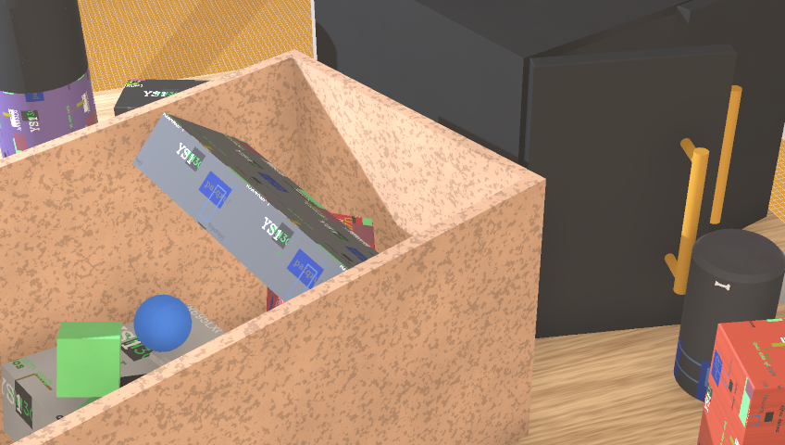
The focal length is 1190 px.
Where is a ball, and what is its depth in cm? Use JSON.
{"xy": [162, 323], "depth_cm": 81.5}
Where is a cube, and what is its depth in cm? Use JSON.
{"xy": [88, 359], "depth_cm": 75.8}
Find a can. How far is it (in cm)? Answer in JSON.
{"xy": [724, 294], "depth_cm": 84.3}
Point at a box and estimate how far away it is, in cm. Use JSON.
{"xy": [250, 207], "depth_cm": 75.2}
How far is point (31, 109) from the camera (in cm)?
101.4
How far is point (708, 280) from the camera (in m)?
0.847
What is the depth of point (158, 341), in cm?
81.8
